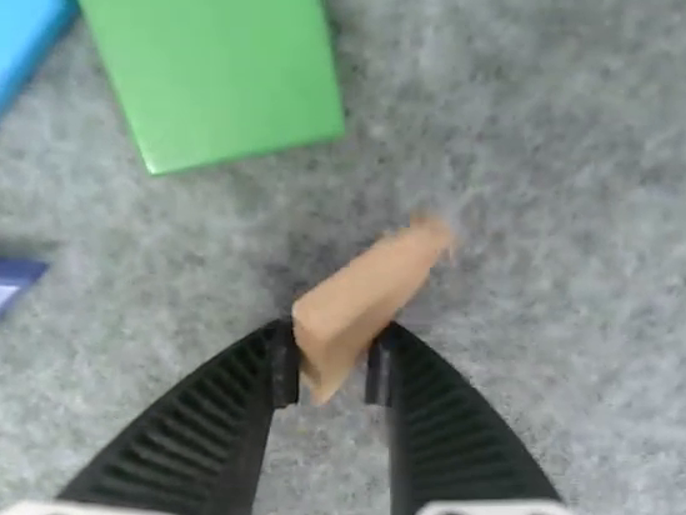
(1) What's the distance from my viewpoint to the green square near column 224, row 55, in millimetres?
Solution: 93 mm
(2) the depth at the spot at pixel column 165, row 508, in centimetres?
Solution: 7.9 cm
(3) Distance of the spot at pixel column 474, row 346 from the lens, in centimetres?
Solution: 12.5 cm
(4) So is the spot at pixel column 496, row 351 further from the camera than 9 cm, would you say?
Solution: Yes
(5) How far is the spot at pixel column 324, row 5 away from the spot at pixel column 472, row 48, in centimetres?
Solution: 2.6 cm
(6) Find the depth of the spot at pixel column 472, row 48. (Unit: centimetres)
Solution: 9.7 cm
